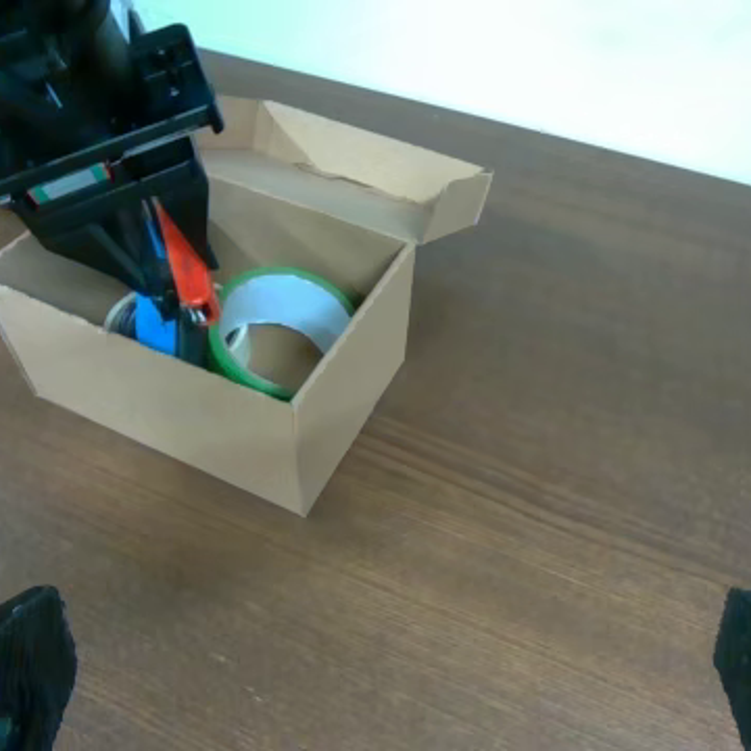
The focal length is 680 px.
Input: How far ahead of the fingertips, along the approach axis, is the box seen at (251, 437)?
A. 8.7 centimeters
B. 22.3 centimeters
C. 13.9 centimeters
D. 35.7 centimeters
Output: B.
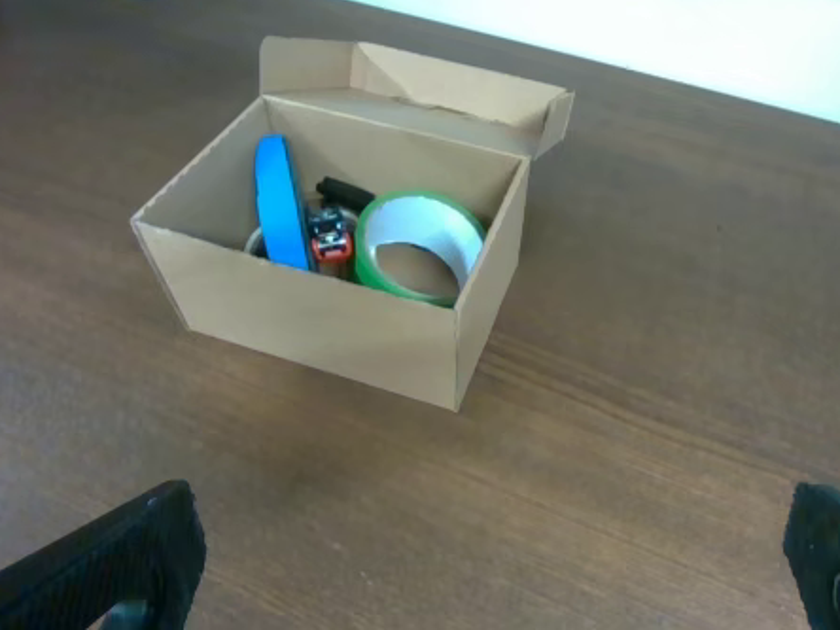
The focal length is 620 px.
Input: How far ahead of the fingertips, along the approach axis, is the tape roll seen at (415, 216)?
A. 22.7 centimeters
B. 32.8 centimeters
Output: B.
